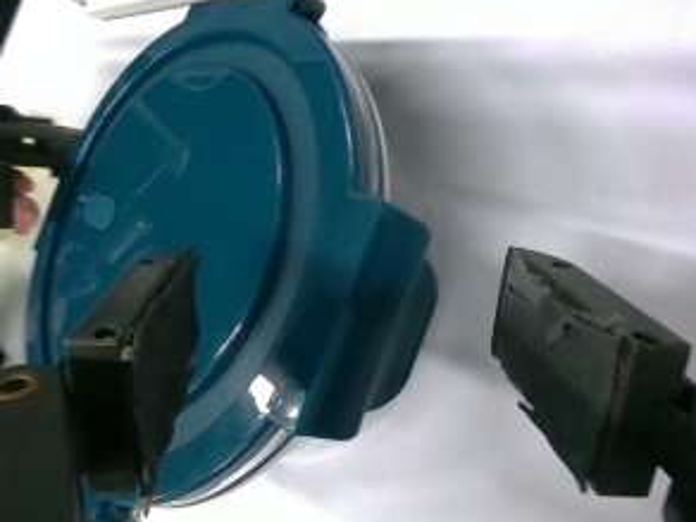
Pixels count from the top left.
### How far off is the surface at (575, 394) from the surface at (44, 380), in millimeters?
They're about 74 mm apart.

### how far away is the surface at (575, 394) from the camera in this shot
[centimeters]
It's about 7.9 cm away.

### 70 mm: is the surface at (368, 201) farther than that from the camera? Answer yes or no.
yes

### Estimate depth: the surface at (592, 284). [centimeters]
8.5 cm from the camera.

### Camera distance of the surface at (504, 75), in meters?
The camera is 0.173 m from the surface at (504, 75).

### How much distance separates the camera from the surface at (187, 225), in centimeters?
Around 14.0 cm.

